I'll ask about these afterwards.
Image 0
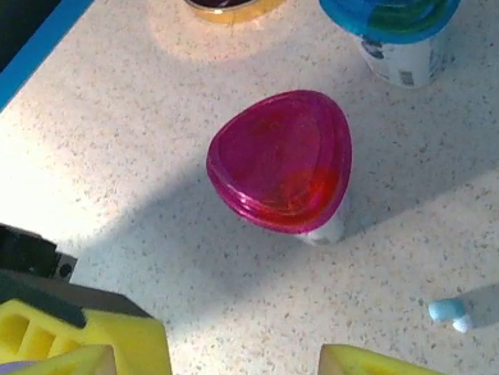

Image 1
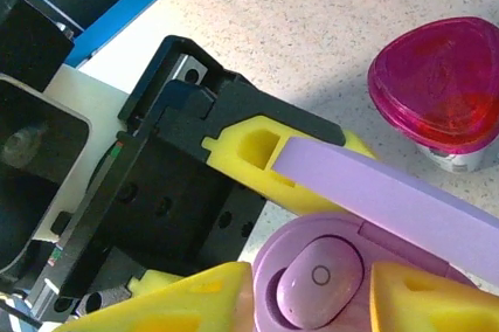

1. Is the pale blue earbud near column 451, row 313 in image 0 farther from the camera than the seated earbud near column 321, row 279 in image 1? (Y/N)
Y.
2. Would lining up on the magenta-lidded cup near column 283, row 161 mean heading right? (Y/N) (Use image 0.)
Y.
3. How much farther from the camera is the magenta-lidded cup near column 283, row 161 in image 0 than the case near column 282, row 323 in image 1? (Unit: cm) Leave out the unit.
21.5
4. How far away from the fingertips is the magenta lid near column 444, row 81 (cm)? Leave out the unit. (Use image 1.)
23.0
